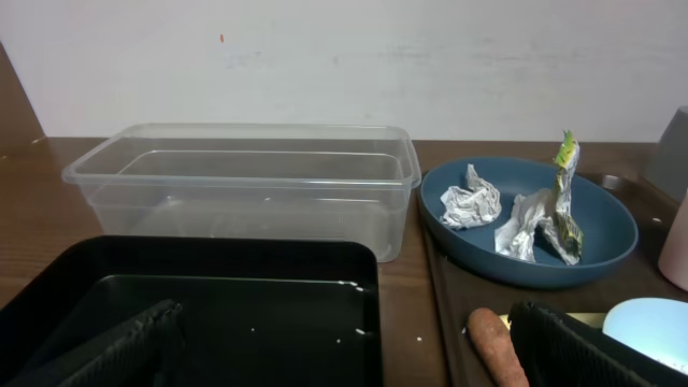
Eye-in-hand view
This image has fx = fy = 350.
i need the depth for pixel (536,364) roughly 81 mm
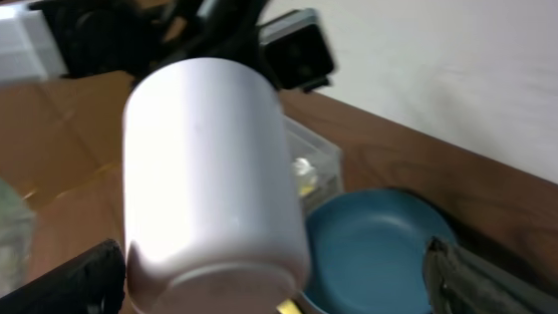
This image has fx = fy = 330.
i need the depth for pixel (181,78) roughly 123 mm
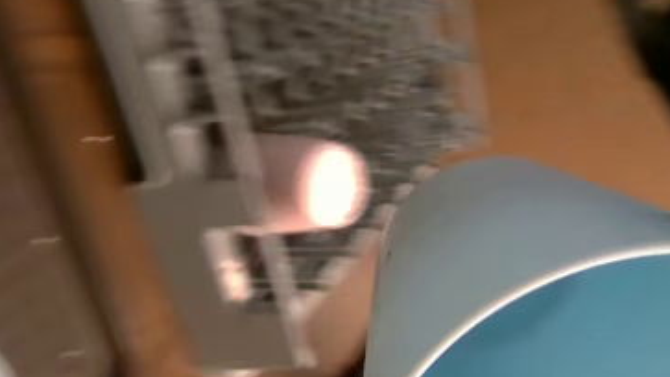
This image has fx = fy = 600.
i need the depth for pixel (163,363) roughly 427 mm
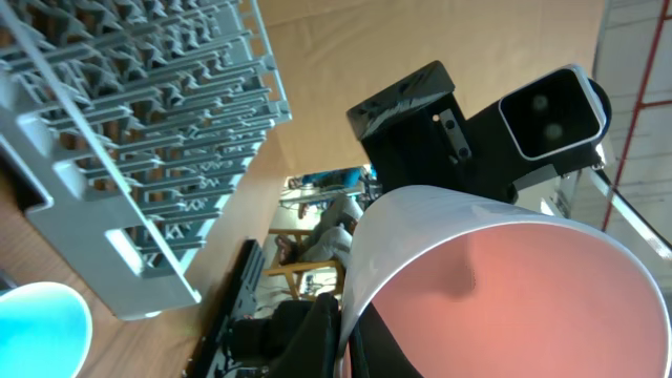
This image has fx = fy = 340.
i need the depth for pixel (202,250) roughly 533 mm
